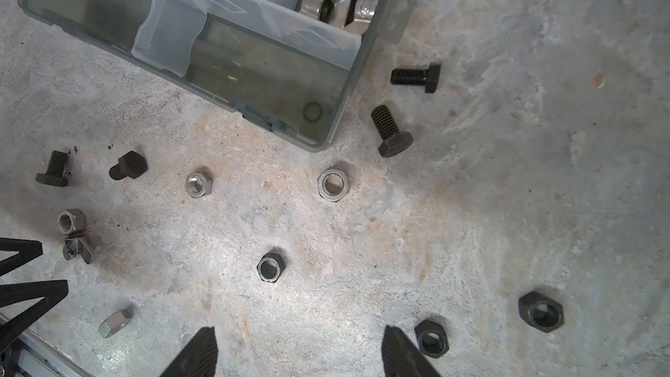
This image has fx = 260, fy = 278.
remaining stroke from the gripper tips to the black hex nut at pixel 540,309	0.06 meters
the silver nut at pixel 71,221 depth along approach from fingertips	0.18 meters
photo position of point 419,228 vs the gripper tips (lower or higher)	higher
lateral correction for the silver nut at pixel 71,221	left
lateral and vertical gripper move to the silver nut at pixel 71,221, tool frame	0.23 meters to the left and 0.06 meters down
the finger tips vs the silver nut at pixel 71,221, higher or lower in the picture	lower
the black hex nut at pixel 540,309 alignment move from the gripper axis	0.17 meters to the right and 0.06 meters down
